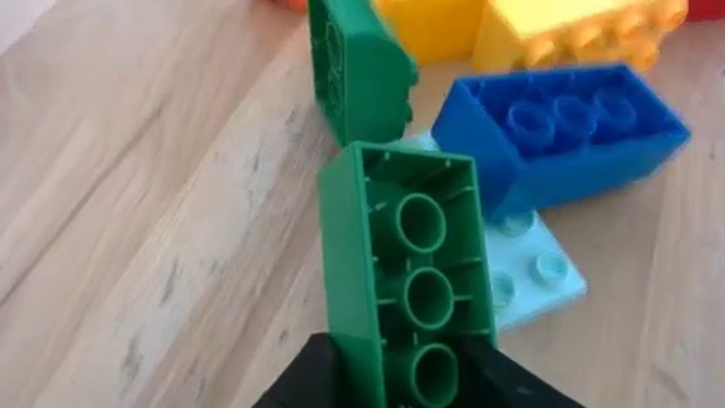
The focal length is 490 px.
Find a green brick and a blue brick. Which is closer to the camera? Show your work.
Green brick: at (412, 315), depth ≈ 10.0 cm
Blue brick: at (560, 128), depth ≈ 12.4 cm
Comparison: 10.0 < 12.4
Closer to the camera: green brick
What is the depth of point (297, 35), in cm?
18.3
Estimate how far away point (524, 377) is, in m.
0.079
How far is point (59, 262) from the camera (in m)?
0.141
